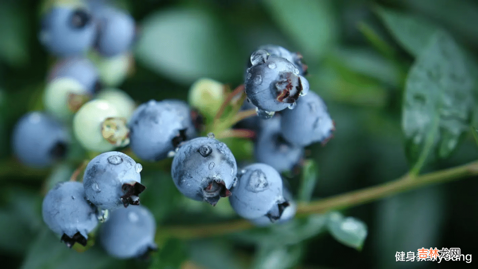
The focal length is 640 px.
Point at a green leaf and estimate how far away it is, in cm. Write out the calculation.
Position in the image: (187, 47)
Edges: (141, 33), (241, 62)
Span in the image = √((241 - 141)² + (62 - 33)²) = 104 px
Physical span ≈ 3.4 cm
Distance from the camera = focal length × physical span / span in the image = 640 × 3.4 / 104 = 20.9 cm
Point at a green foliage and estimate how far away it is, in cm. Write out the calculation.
Position in the image: (437, 100)
Edges: (417, 172), (448, 35)
Span in the image = √((448 - 417)² + (172 - 35)²) = 140 px
Physical span ≈ 3.6 cm
Distance from the camera = focal length × physical span / span in the image = 640 × 3.6 / 140 = 16.5 cm
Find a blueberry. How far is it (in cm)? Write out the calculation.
Position in the image: (204, 169)
Edges: (181, 144), (227, 196)
Span in the image = √((227 - 181)² + (196 - 144)²) = 69 px
Physical span ≈ 1.4 cm
Distance from the camera = focal length × physical span / span in the image = 640 × 1.4 / 69 = 13.0 cm
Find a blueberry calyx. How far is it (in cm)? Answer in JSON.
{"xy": [288, 87], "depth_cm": 12.3}
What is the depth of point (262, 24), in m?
0.23
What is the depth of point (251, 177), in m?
0.13
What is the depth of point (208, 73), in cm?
20.5
